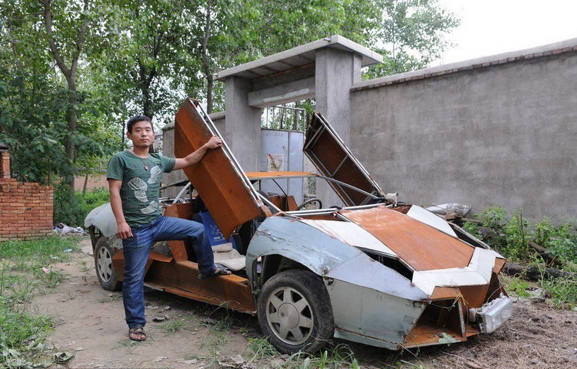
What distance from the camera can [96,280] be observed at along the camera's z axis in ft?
19.4

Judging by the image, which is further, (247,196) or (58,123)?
(58,123)

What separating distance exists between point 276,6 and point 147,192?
45.9 feet

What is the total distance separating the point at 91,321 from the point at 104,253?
127 cm

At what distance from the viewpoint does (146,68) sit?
1811 cm

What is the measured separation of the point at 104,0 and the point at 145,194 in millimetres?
9400

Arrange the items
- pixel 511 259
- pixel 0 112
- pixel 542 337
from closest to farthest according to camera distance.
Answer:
pixel 542 337 < pixel 511 259 < pixel 0 112

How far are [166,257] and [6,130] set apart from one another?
885 cm

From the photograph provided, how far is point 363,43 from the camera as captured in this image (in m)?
18.1

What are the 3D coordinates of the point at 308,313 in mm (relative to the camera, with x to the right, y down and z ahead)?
(145, 924, 3129)

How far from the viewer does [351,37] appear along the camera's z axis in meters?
17.2

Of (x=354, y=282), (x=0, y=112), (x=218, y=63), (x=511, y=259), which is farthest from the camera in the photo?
(x=218, y=63)

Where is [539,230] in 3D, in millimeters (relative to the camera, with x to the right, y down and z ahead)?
(3486, 632, 6062)

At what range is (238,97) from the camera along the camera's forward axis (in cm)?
1076

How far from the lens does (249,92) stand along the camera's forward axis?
35.9 ft

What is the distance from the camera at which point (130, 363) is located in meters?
3.10

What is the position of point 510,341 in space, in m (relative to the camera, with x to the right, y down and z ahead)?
(1.72, 1.22, 3.38)

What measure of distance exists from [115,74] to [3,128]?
7.31 m

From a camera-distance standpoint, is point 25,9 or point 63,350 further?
point 25,9

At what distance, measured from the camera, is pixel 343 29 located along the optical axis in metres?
17.9

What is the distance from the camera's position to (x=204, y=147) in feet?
12.9

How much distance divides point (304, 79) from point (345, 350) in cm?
726

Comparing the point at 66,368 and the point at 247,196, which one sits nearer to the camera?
the point at 66,368
